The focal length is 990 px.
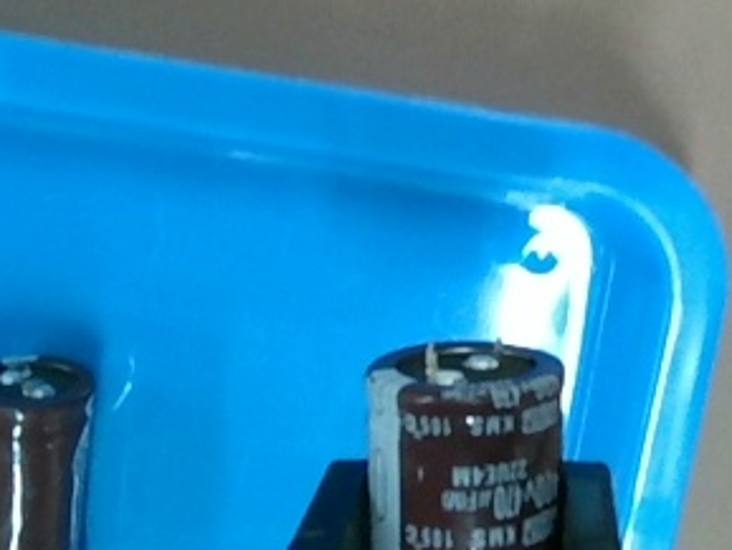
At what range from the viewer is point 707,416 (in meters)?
0.25

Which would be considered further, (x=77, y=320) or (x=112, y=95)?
(x=77, y=320)

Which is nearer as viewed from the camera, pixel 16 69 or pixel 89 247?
pixel 16 69

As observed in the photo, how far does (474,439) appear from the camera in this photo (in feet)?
0.44

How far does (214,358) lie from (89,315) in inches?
1.25

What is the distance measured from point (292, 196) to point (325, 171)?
1.0cm

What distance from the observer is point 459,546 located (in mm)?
138

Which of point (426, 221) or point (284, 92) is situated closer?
point (284, 92)

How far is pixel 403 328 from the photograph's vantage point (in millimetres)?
250

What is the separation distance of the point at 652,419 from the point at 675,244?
4.2 centimetres

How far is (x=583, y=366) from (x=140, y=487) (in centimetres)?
11.8

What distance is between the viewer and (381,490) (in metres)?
0.14

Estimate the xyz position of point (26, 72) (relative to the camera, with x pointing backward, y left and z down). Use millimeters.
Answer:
(-210, 68, -42)

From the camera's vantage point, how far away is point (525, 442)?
0.448 feet

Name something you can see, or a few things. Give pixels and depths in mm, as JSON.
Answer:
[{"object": "capacitor", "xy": [469, 523], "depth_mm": 137}]

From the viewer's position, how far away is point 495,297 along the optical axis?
24.6 centimetres

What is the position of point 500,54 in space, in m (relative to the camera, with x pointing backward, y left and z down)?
(-0.230, -0.032, -0.053)

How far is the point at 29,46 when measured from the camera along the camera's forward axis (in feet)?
0.68
